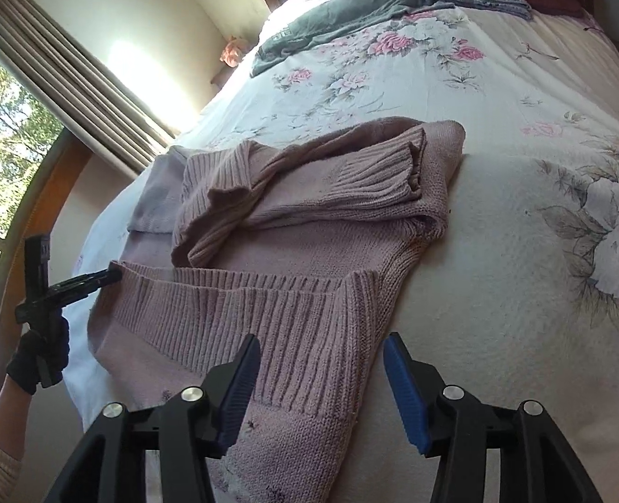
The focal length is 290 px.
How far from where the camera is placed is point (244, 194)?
0.261 meters

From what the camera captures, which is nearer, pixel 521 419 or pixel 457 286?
pixel 521 419

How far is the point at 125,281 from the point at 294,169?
0.266 metres

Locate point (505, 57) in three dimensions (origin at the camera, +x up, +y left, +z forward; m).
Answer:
(0.494, -0.475, 0.447)

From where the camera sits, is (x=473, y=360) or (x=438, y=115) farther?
(x=438, y=115)

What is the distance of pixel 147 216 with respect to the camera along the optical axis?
1.275ft

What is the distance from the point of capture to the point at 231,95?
0.895 metres

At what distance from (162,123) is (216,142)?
0.795m

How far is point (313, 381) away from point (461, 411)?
0.092 meters

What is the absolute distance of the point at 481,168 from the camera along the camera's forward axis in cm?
20.8

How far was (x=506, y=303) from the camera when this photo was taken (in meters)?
0.139

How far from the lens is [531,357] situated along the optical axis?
0.118m

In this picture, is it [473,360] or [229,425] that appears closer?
[229,425]

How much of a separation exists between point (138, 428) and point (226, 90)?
1161mm

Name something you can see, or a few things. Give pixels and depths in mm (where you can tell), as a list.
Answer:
- curtained window [67, 75]
- sweater [321, 227]: 226 mm

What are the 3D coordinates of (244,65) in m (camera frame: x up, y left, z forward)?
(0.831, 0.297, 1.041)

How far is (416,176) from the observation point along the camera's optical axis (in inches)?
7.39

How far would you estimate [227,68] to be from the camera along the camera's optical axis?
158.1 centimetres
